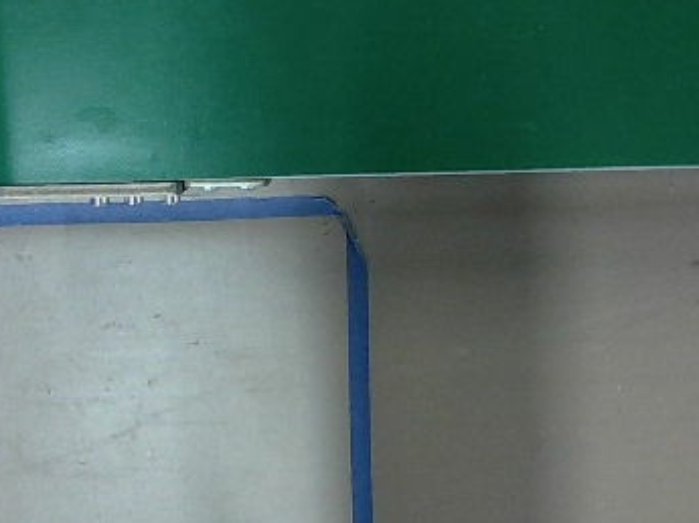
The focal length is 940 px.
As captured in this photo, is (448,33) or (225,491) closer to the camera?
(448,33)

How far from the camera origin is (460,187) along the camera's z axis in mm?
442

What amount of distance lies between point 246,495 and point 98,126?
204 mm

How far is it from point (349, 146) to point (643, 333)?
0.612 ft

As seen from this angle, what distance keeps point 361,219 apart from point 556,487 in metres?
0.165

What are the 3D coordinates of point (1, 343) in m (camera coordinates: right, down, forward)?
(-0.167, 0.039, 0.447)

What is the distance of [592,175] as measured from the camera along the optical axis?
0.443m

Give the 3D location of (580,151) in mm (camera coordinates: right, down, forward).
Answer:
(90, -43, 370)

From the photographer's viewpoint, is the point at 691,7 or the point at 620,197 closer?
the point at 691,7

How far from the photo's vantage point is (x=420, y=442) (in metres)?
0.466

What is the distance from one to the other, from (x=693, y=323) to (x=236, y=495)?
237 mm

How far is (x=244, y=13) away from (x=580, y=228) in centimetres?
19.2

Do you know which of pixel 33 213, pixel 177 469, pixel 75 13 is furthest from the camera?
pixel 177 469

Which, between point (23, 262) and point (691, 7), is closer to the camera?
point (691, 7)

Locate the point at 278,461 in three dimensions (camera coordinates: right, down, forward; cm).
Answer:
(-3.5, 9.8, 46.5)

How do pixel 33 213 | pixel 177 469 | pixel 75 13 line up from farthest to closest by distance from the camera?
pixel 177 469, pixel 33 213, pixel 75 13

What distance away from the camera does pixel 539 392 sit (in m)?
0.463

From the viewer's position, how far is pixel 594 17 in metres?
0.362

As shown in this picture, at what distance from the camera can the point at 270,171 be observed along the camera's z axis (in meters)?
0.367

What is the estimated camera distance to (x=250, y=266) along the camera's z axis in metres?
0.445

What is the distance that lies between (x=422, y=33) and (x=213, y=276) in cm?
15.8

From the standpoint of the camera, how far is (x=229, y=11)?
0.356m

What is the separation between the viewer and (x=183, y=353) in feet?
1.483
